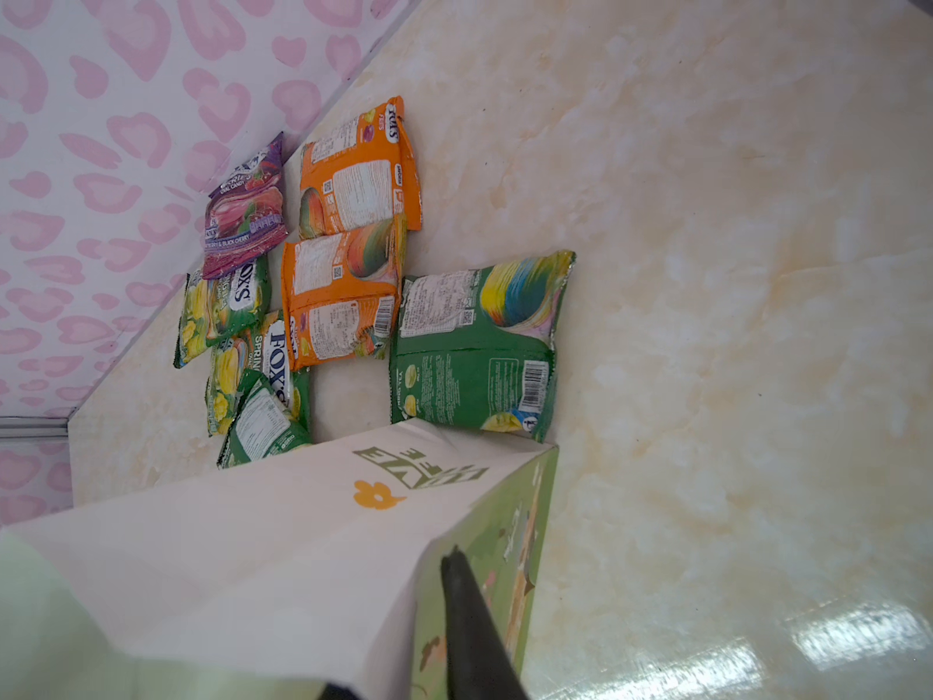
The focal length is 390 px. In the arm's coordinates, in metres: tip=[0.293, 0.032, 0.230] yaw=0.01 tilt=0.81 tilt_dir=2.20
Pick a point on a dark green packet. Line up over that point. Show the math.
Dark green packet: at (472, 368)
Going straight down, the gripper lands at: (583, 475)
Offset right in the image ~ -0.066 m
Offset up in the image ~ 0.072 m
Image right, in the arm's axes = (cos(yaw), sin(yaw)) = (cos(0.01), sin(0.01)) = (1.000, 0.010)
Image up, in the arm's axes = (-sin(yaw), cos(yaw)) = (-0.010, 1.000)
Move = offset right * image right + offset up * image up = -0.066 * (1.000, 0.010) + 0.072 * (-0.010, 1.000) = (-0.067, 0.071) m
New position = tip + move = (0.293, 0.032) + (-0.067, 0.071) = (0.226, 0.103) m
Distance to move = sqrt((-0.067)**2 + 0.071**2) = 0.098 m
Lined up before the move (within 0.02 m)? 0.098 >= 0.02, so no
